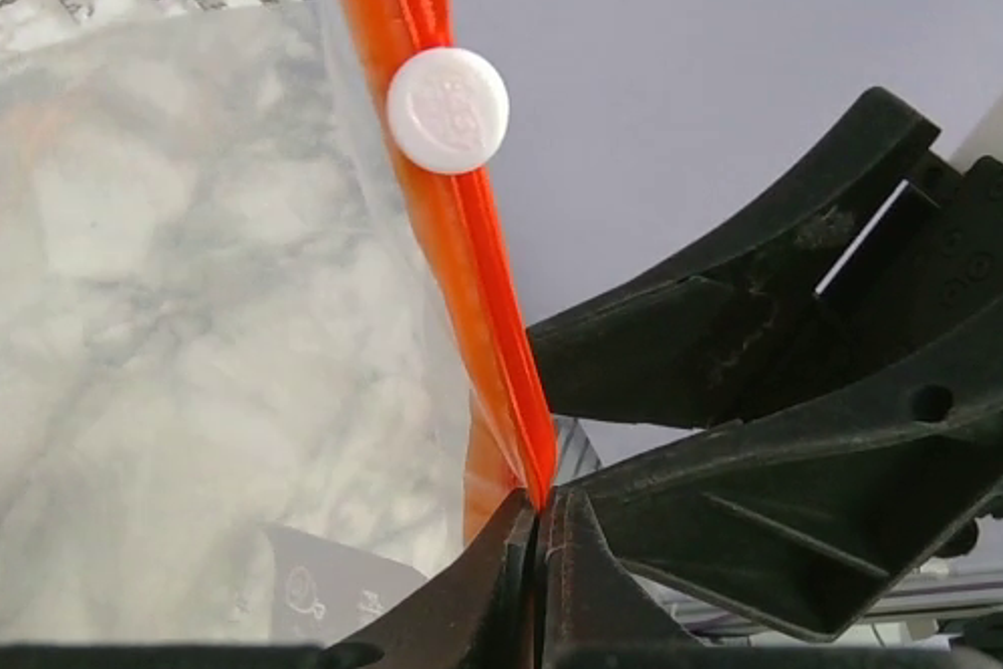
Is the white slider's width under 3 cm?
=> Yep
